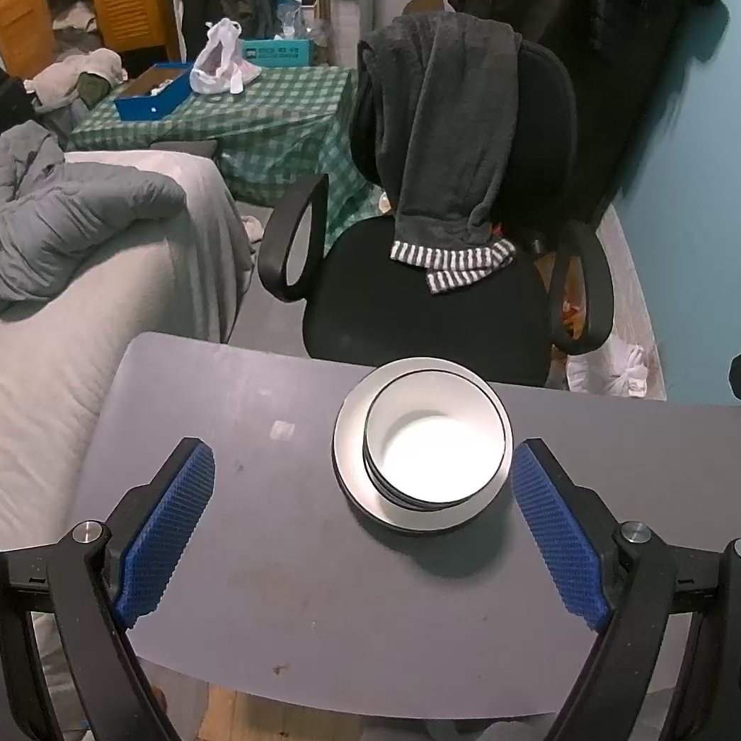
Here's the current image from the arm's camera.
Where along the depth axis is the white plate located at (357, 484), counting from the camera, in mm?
378 millimetres
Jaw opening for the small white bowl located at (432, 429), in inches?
4.3 inches
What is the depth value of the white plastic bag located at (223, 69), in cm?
136.4 centimetres
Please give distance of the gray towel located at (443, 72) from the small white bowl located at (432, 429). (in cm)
61.5 centimetres
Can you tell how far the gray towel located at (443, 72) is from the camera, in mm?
652 millimetres
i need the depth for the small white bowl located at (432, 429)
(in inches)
12.9 inches
